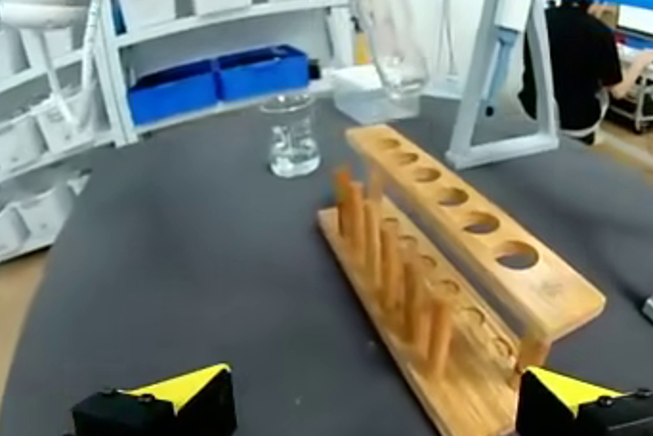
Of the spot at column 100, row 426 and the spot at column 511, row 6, the spot at column 511, row 6 is higher.
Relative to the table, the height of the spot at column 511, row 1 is 190 mm.
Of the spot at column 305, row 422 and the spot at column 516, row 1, the spot at column 516, row 1 is higher.
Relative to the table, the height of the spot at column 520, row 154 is 0 mm.
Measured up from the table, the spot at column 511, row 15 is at 176 mm.
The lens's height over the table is 197 mm.
